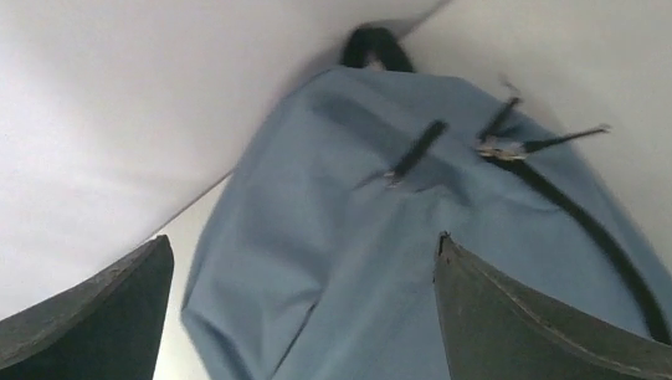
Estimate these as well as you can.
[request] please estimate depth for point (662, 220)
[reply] 0.352 m
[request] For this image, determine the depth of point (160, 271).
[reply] 0.136 m
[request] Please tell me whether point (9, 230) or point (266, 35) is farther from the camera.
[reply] point (9, 230)
